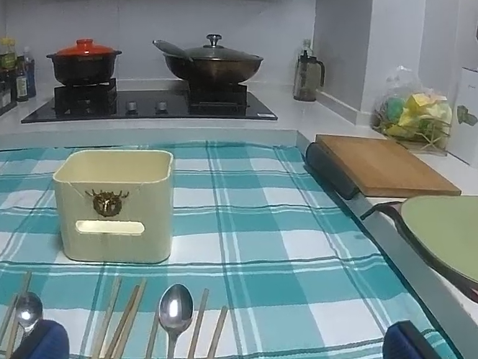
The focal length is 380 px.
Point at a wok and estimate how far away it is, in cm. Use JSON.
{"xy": [218, 66], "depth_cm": 107.4}
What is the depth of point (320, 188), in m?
0.803
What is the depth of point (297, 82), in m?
1.397
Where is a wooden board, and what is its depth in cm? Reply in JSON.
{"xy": [380, 167], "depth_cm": 69.9}
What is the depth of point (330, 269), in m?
0.534
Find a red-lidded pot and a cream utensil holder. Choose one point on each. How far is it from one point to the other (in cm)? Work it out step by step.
Red-lidded pot: at (83, 63), depth ≈ 106.4 cm
Cream utensil holder: at (111, 195), depth ≈ 47.5 cm
Offset in the image plane ≈ 51.9 cm
Depth offset = 106.4 − 47.5 = 58.9 cm
Total distance = √(offset in the image plane² + depth offset²) = √(51.9² + 58.9²) = 78.5 cm
